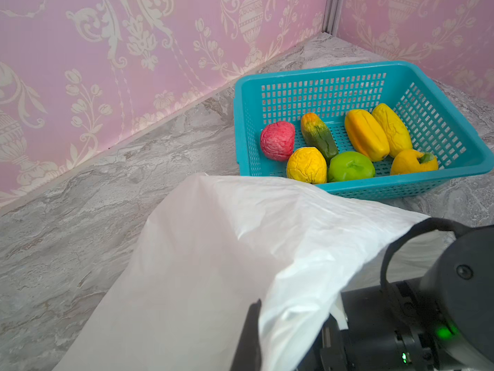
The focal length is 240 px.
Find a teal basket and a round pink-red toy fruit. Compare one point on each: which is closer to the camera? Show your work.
Teal basket: pixel (332, 90), depth ≈ 47.9 cm
Round pink-red toy fruit: pixel (278, 134), depth ≈ 41.6 cm
Depths: 41.6 < 47.9
Closer to the camera: round pink-red toy fruit
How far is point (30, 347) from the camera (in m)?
0.307
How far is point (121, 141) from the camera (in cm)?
53.6
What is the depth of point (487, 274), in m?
0.105
